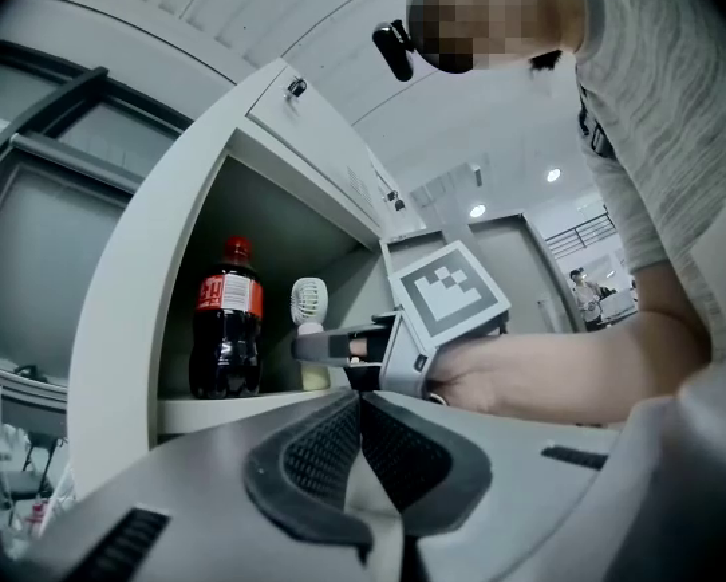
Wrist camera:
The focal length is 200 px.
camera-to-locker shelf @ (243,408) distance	0.120 m.
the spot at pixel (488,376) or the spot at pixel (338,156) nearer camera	The spot at pixel (488,376).
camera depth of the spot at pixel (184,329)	0.359 m.
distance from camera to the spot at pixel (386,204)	0.454 m.
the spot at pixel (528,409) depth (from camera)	0.099 m.
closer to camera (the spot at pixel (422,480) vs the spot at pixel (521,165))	The spot at pixel (422,480).
